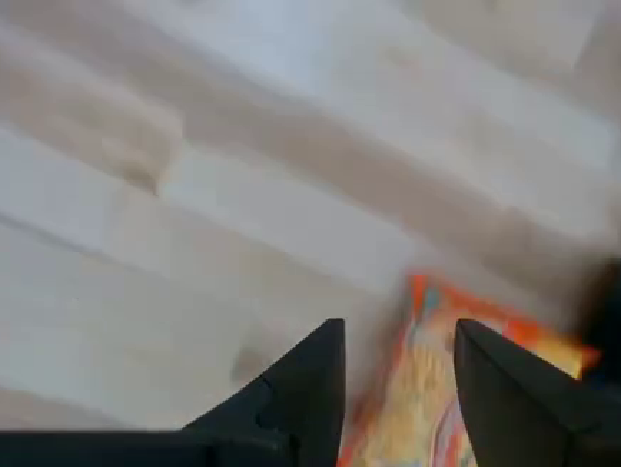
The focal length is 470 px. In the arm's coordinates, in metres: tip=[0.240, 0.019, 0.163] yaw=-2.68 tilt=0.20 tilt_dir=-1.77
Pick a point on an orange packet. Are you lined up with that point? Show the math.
Orange packet: at (432, 408)
Going straight down, the gripper lands at: (338, 234)
Offset right in the image: about 0.050 m
Offset up in the image: about -0.095 m
Image right, in the arm's axes = (cos(yaw), sin(yaw)) = (cos(-2.68), sin(-2.68)) = (-0.895, -0.445)
Image up, in the arm's axes = (-sin(yaw), cos(yaw)) = (0.445, -0.895)
Move = offset right * image right + offset up * image up = 0.050 * (-0.895, -0.445) + (-0.095) * (0.445, -0.895) = (-0.087, 0.063) m
Target = tip + move = (0.240, 0.019) + (-0.087, 0.063) = (0.153, 0.082) m
Distance to move = sqrt((-0.087)^2 + 0.063^2) = 0.107 m
Lined up (within 0.02 m)? 0.107 >= 0.02, so no
